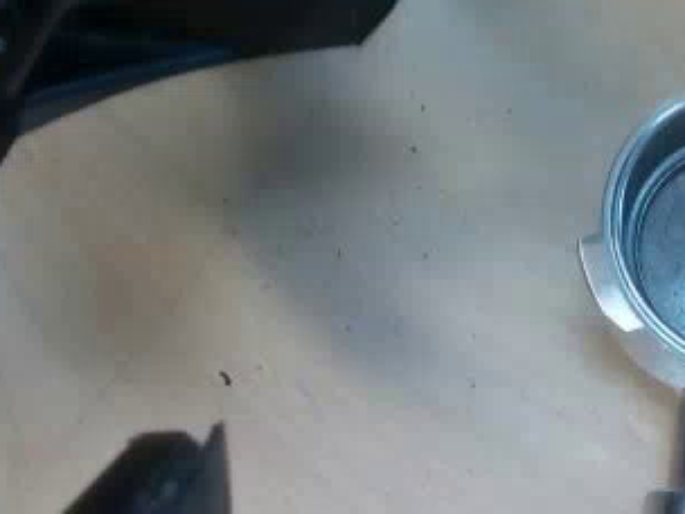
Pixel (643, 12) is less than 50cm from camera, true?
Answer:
Yes.
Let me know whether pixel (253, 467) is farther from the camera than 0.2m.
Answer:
Yes.
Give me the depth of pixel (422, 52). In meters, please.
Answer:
0.342m.
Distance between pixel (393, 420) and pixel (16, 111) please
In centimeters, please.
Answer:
13.9cm.
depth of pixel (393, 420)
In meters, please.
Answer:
0.305m.
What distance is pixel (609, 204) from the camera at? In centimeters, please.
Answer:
25.1cm.
